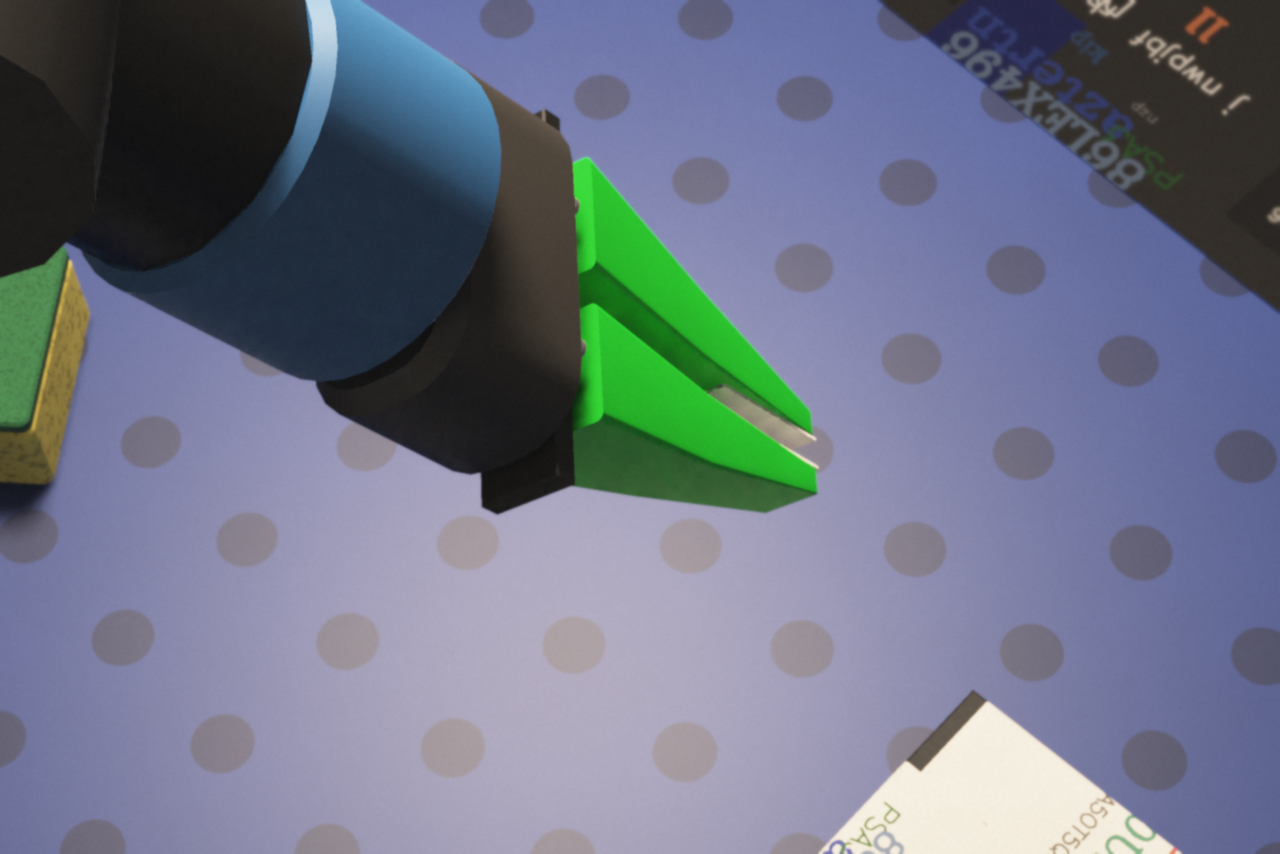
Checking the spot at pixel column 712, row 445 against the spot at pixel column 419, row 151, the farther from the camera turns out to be the spot at pixel column 712, row 445.
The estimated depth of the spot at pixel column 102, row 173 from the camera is 47 cm.
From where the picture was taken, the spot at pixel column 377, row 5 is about 103 cm away.
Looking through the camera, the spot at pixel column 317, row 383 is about 55 cm away.
